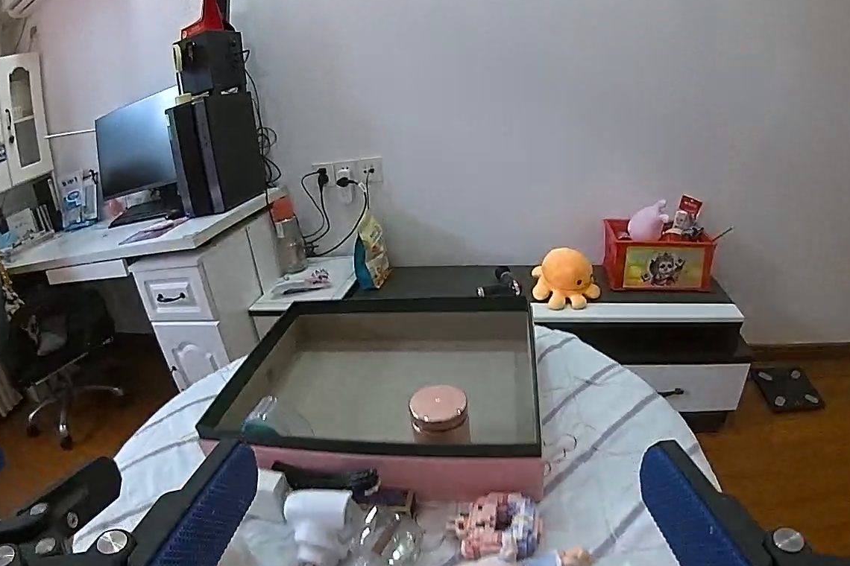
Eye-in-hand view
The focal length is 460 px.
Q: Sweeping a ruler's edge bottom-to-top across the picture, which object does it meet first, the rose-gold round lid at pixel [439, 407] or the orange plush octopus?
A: the rose-gold round lid
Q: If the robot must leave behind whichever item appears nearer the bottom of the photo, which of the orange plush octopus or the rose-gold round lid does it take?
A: the orange plush octopus
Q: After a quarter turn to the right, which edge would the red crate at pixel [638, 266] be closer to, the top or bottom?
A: bottom
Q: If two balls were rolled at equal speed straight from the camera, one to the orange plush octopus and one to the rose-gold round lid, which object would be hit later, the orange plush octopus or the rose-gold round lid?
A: the orange plush octopus
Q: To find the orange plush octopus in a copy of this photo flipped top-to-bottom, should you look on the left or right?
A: right
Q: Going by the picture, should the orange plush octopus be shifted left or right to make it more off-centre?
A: right
